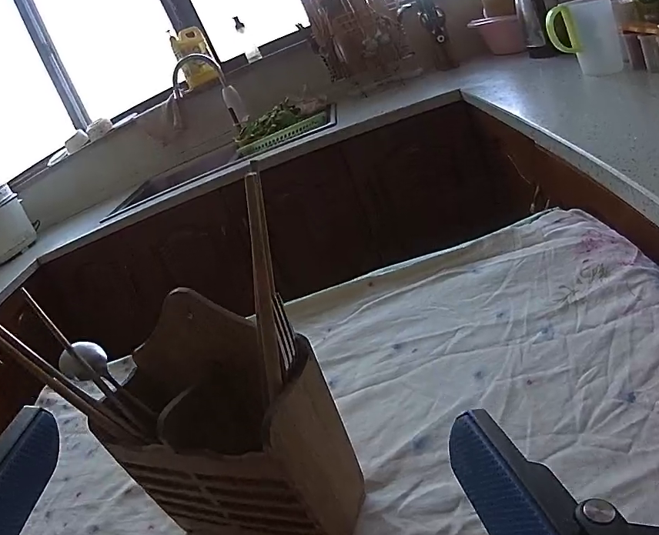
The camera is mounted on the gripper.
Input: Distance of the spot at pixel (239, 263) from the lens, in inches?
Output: About 54.3 inches from the camera.
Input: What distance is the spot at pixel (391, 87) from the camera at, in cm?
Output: It's roughly 147.5 centimeters from the lens.
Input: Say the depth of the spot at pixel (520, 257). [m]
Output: Approximately 0.490 meters.
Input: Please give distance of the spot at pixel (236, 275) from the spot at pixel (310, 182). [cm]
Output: About 36.6 centimeters apart.
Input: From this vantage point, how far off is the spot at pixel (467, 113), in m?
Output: It's roughly 1.156 meters from the lens.
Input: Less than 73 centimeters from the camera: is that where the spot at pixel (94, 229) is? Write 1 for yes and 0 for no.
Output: 0
